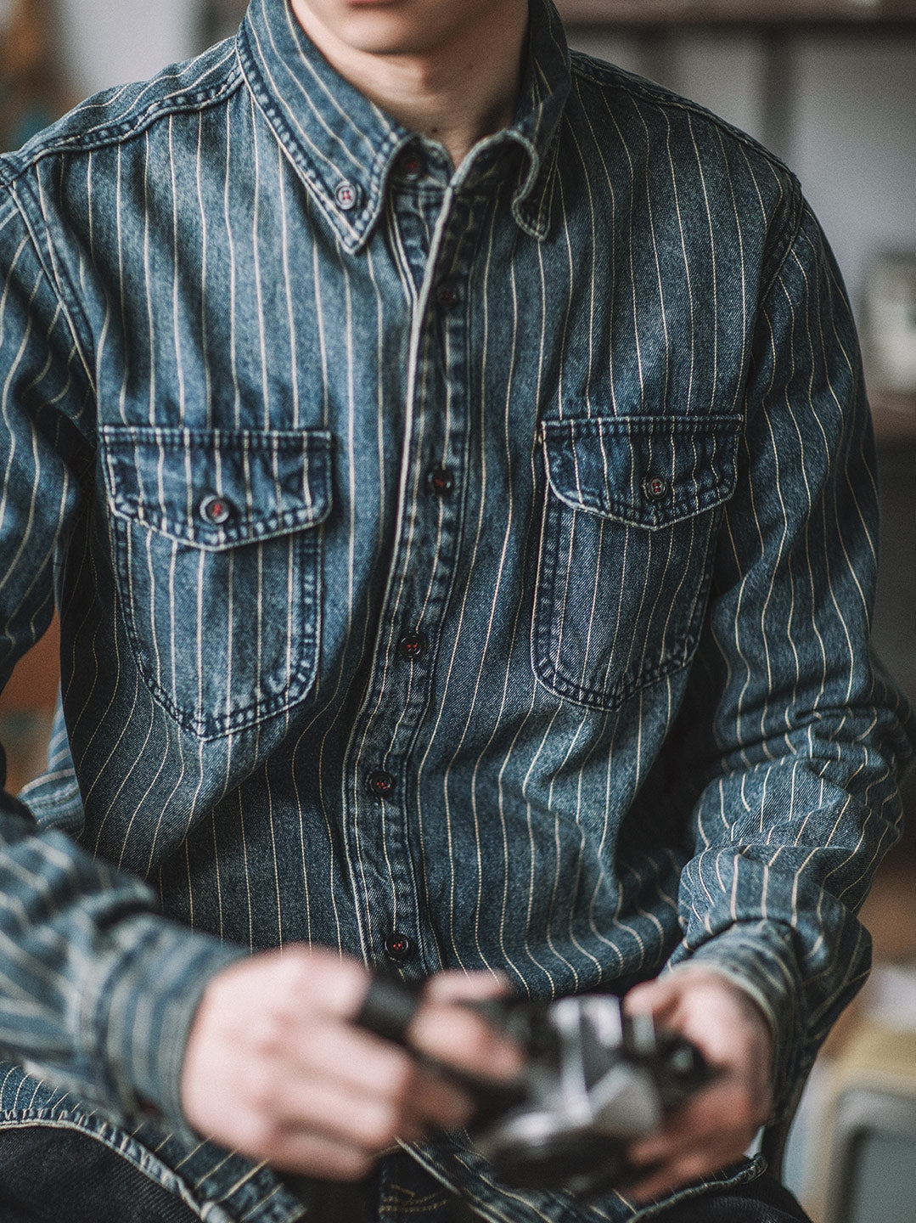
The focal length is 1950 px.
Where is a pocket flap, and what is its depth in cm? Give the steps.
Position in the image: (219, 482)
Edges: (107, 477), (329, 487)
Size in the image = sqrt((329 - 107)**2 + (487 - 477)**2) = 222 px
True size ~ 11.9 cm
Distance = focal length * true size / size in the image = 1950 * 11.9 / 222 = 104.5 cm
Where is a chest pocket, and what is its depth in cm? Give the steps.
Position in the image: (219, 566)
Edges: (207, 431), (236, 729)
Size in the image = sqrt((236 - 207)**2 + (729 - 431)**2) = 299 px
True size ~ 16.2 cm
Distance = focal length * true size / size in the image = 1950 * 16.2 / 299 = 105.7 cm
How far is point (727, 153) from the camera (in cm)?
116.4
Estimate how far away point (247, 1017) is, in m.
0.868
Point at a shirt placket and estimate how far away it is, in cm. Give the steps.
Position in the image: (413, 570)
Edges: (382, 961), (443, 166)
Size in the image = sqrt((443 - 382)**2 + (961 - 166)**2) = 797 px
True size ~ 44.0 cm
Distance = focal length * true size / size in the image = 1950 * 44.0 / 797 = 107.7 cm
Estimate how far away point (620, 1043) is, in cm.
89.8
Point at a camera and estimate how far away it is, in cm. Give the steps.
Position in the image: (581, 1092)
Edges: (491, 1161), (664, 1031)
Size in the image = sqrt((664 - 491)**2 + (1161 - 1031)**2) = 216 px
True size ~ 9.8 cm
Distance = focal length * true size / size in the image = 1950 * 9.8 / 216 = 88.5 cm
